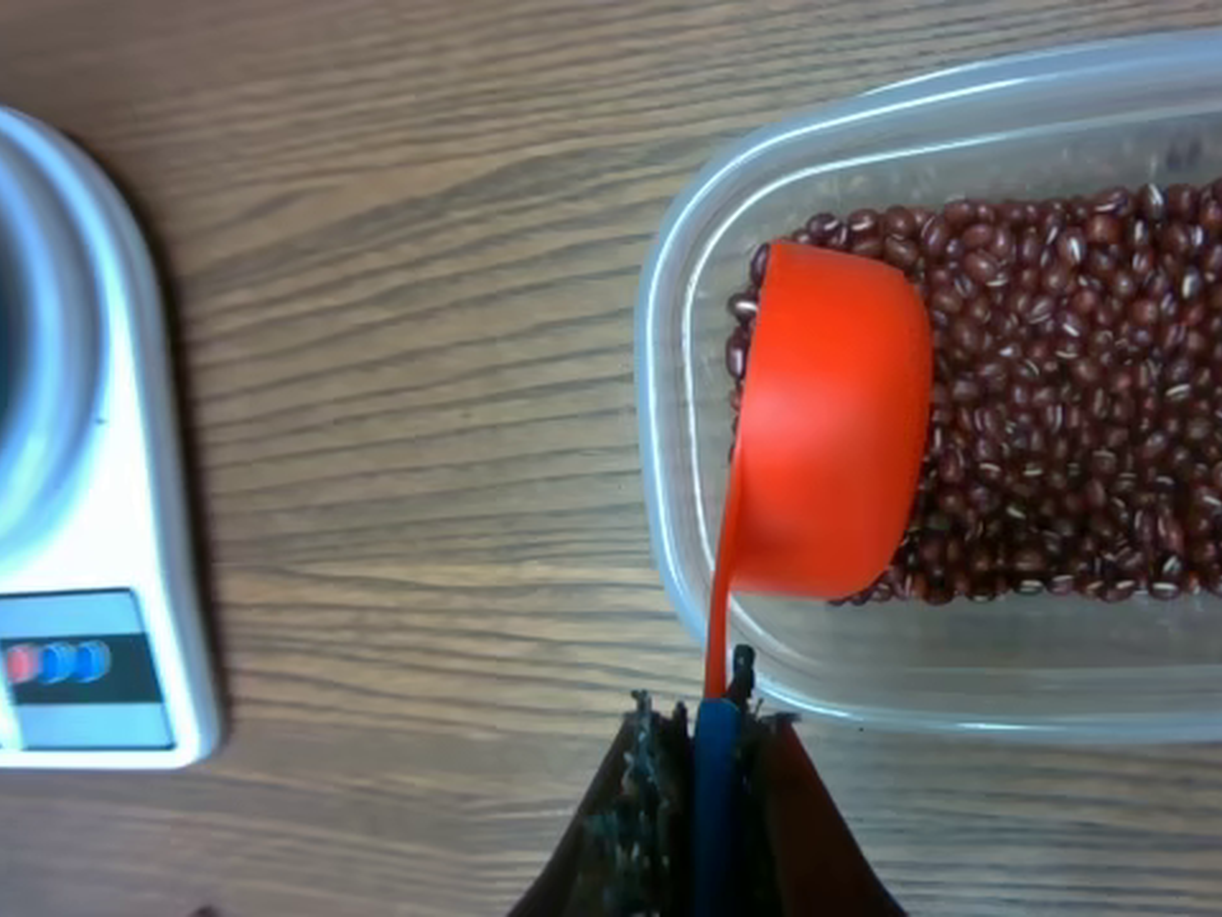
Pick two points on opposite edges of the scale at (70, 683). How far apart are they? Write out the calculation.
Actual span ≈ 20.2 cm
Edges: (72, 146), (72, 767)
Span in the image = 767 - 146 = 621 px
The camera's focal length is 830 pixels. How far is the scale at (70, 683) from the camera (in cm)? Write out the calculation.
Distance = focal length * actual span / span in the image = 830 * 20.2 / 621 = 27.0 cm
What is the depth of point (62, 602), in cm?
26.2
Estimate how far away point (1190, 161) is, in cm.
17.2
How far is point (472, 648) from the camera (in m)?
0.253
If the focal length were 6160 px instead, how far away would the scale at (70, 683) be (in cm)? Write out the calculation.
Distance = focal length * actual span / span in the image = 6160 * 20.2 / 621 = 200.4 cm
